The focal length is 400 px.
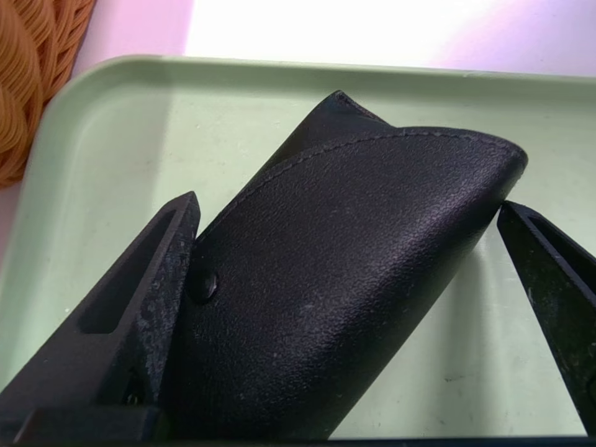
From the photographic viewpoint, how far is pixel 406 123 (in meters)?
0.16

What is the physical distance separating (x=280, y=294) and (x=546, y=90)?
0.432 ft

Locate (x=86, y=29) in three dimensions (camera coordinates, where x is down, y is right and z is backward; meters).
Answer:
(-0.087, -0.094, -0.183)

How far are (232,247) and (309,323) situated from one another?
0.095 ft

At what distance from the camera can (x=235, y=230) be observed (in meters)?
0.11

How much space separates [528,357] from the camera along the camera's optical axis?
129mm

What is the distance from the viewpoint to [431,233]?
3.81 inches

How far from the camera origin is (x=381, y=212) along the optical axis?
0.10 m

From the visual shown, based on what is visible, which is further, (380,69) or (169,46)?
(169,46)

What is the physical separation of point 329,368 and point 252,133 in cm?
10.0

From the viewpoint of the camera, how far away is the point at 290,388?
0.09m

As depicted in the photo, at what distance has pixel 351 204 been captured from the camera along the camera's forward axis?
10.2cm

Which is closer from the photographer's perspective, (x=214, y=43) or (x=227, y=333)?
(x=227, y=333)

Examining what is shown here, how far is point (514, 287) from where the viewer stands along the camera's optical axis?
0.14m

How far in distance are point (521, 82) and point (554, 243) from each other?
81mm

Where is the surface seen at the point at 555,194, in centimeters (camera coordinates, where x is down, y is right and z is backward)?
(-1.1, 9.6, -14.3)

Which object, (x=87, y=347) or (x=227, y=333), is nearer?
(x=87, y=347)

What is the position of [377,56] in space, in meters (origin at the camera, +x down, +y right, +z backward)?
(-0.070, 0.034, -0.167)

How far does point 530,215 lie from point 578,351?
38 millimetres

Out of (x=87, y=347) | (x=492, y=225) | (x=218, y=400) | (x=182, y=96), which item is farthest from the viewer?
(x=182, y=96)

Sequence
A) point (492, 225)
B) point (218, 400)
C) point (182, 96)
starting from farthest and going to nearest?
point (182, 96) > point (492, 225) > point (218, 400)

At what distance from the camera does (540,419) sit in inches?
4.88

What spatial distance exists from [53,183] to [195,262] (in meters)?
0.09
